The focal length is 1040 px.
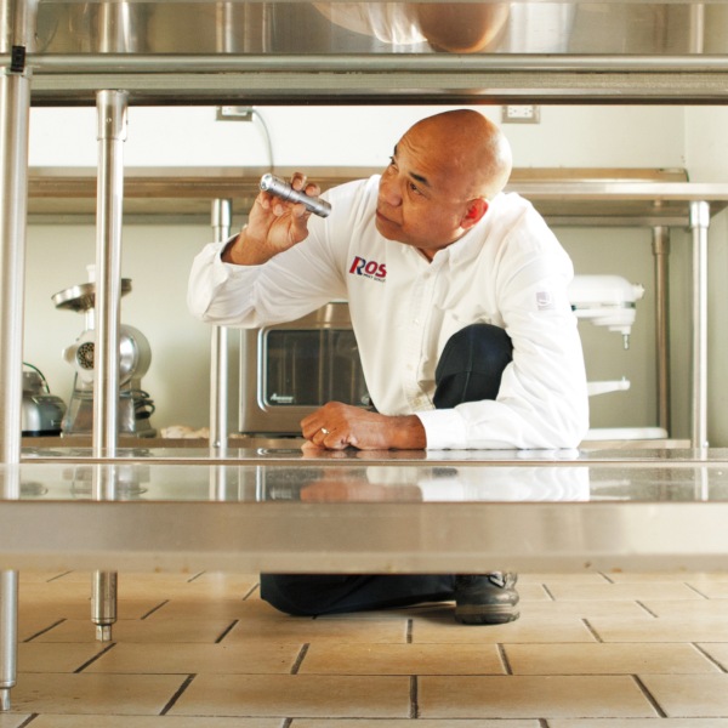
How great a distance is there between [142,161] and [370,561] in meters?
2.87

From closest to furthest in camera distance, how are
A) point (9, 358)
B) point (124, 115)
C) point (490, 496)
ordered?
point (490, 496) → point (9, 358) → point (124, 115)

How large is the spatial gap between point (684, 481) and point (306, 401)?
82.8 inches

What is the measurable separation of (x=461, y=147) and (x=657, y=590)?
2.84 ft

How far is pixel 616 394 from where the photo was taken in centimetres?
320

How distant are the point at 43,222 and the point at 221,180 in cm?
89

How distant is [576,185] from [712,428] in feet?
2.82

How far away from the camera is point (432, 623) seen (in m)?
1.57

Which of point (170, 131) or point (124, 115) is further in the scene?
point (170, 131)

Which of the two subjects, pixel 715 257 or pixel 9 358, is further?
pixel 715 257

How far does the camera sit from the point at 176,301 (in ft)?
10.7

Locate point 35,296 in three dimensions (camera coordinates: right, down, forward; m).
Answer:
(-1.04, -0.21, 3.30)

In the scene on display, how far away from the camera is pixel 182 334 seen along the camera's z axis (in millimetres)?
3250

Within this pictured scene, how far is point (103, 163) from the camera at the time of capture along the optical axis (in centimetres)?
134

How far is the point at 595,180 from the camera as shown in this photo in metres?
2.71

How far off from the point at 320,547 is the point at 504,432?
83 cm

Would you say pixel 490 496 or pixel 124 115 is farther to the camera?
pixel 124 115

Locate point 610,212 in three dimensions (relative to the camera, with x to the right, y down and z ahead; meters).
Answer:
(0.73, -0.44, 3.06)

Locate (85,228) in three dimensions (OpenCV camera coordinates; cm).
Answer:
(-89, -43, 331)

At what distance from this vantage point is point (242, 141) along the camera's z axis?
3.25 metres

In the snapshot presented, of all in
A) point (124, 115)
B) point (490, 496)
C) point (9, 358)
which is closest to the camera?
point (490, 496)

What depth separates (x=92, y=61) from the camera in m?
1.02

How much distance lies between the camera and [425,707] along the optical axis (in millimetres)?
1096
